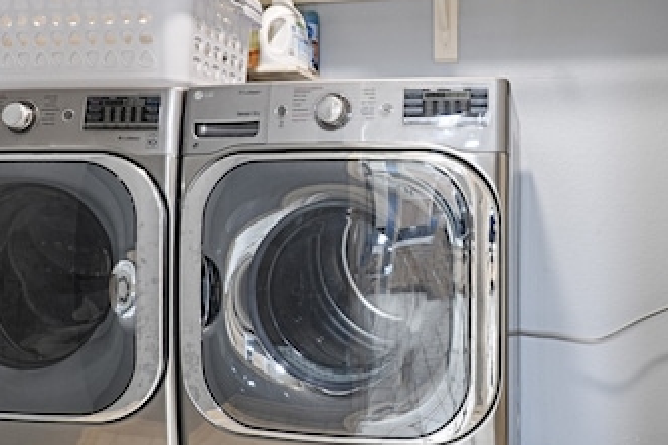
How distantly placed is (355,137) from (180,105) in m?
0.39

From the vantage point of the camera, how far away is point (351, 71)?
1893 mm

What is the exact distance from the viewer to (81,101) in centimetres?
131

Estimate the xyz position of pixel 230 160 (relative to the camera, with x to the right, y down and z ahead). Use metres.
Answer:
(-0.20, -0.13, 1.20)

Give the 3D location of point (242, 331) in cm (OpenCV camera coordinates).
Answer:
(-17, 22, 122)

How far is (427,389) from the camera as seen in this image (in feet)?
3.67

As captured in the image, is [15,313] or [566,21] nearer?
[15,313]

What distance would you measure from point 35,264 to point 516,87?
4.43 ft

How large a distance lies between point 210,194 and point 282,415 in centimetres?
47

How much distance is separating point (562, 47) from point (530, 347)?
3.11ft

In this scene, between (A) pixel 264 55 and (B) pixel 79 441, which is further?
(A) pixel 264 55

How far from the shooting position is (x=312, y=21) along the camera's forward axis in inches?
73.7

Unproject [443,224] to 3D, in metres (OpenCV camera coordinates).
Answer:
(0.22, 0.00, 1.08)

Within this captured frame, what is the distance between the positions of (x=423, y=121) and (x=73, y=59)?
0.79 metres

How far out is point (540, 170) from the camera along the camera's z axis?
1700 mm

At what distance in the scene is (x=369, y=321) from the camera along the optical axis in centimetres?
117

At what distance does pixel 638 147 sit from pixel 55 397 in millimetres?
1630

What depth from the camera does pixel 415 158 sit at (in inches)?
42.6

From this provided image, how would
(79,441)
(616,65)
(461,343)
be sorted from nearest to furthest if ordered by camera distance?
(461,343), (79,441), (616,65)

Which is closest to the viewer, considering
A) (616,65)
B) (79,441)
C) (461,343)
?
(461,343)

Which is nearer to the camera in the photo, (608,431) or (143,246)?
(143,246)

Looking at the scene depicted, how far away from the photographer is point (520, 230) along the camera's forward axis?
1714 millimetres

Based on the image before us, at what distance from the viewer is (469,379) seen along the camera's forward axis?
1078mm
